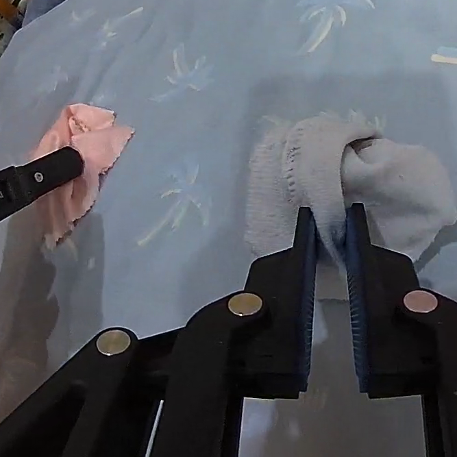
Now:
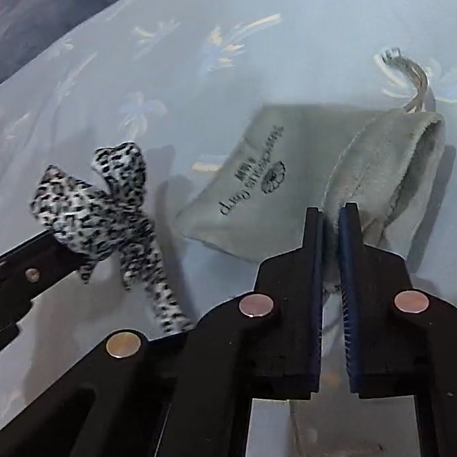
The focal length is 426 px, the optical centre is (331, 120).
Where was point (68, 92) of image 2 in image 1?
out of view
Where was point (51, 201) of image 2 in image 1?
moved
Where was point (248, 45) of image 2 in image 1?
out of view
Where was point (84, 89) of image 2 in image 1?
out of view
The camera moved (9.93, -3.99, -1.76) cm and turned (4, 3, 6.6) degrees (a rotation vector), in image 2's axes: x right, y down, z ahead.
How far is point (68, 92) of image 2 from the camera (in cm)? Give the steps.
Same point in image 1: out of view, so can't triangulate
Estimated depth ≈ 29.9 cm
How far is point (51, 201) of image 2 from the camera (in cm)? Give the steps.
Same point in image 1: it moved, so can't triangulate
Estimated depth ≈ 13.8 cm
